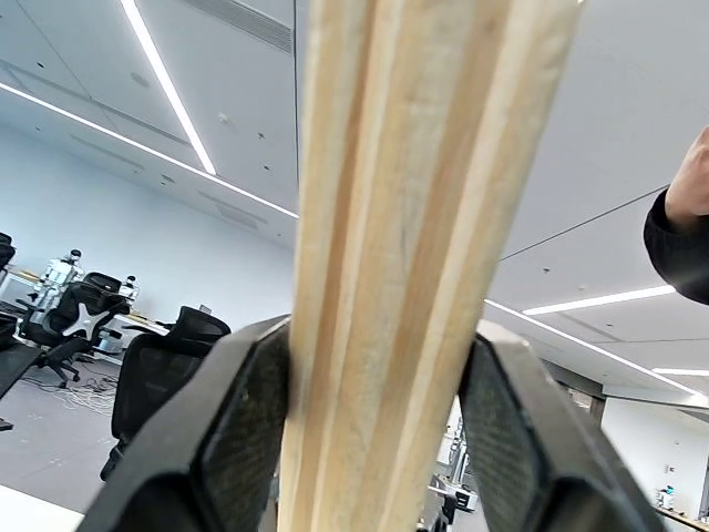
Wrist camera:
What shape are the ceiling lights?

Long, thin straight strips

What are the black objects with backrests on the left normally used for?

They are normally used for sitting on, such as at a desk.

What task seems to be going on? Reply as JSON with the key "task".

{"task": "gripping and holding up a grooved piece of wood"}

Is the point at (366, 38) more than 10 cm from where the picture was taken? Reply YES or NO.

NO

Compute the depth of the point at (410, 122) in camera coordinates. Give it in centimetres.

6.3 cm from the camera.

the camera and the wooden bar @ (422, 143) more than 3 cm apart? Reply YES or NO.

YES

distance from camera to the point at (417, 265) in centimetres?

7.1 cm or so.

